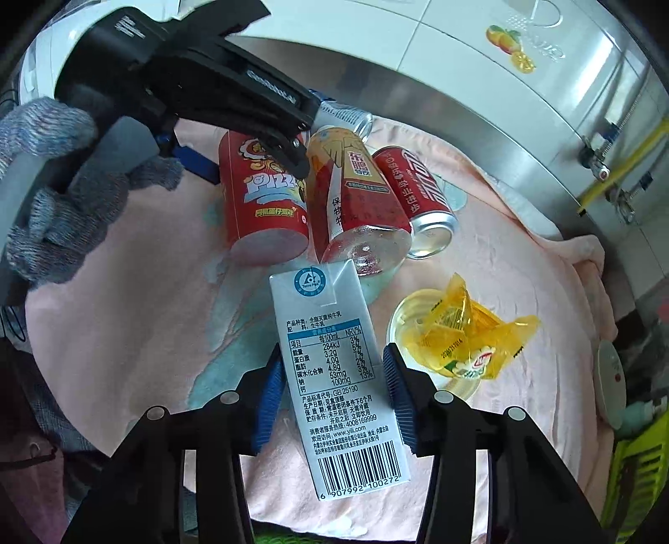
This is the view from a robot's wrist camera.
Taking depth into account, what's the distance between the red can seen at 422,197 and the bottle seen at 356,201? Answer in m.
0.07
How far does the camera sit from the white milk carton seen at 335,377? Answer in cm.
10
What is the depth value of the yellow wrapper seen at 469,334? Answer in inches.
6
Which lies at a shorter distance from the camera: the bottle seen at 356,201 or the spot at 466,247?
bottle seen at 356,201
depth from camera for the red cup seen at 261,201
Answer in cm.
15
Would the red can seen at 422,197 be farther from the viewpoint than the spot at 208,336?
yes
